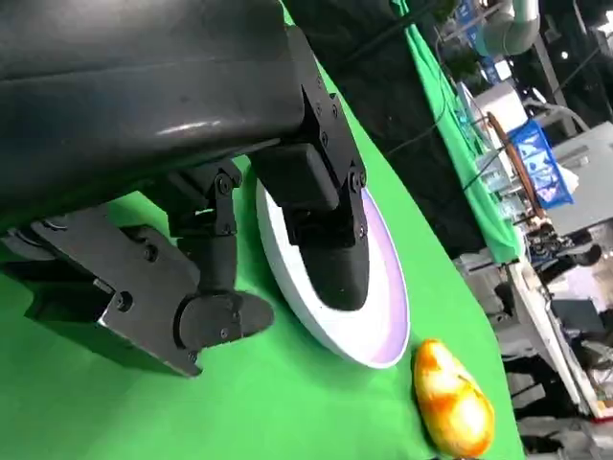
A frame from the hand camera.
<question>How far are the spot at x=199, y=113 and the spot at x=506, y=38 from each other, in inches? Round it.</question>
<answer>64 in.</answer>
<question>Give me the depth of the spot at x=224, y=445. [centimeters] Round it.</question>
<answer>17 cm.</answer>
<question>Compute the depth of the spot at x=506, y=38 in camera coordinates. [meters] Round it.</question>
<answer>1.34 m.</answer>
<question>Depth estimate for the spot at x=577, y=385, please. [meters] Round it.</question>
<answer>1.91 m.</answer>
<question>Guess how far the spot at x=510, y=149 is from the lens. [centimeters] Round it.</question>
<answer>98 cm.</answer>
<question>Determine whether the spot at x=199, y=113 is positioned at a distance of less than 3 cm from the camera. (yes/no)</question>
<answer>No.</answer>
